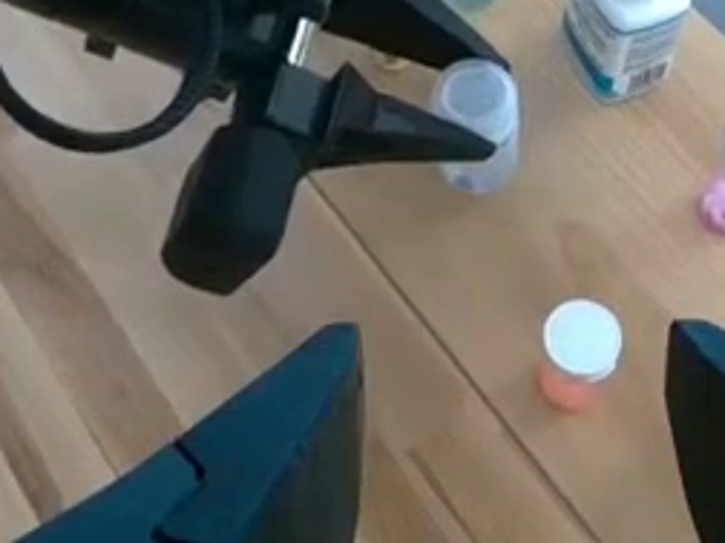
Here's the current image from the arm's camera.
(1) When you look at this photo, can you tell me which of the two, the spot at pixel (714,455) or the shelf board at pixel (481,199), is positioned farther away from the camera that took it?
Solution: The shelf board at pixel (481,199) is further away.
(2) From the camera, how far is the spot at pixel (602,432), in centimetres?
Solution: It's about 36.0 centimetres away.
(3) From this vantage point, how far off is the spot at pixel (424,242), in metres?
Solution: I'd say 0.398 metres.
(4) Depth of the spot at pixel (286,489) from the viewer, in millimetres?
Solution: Roughly 72 millimetres from the viewpoint.
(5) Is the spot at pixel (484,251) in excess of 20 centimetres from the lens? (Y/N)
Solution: Y
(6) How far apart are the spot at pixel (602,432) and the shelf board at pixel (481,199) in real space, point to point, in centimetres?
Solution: Approximately 11.1 centimetres.
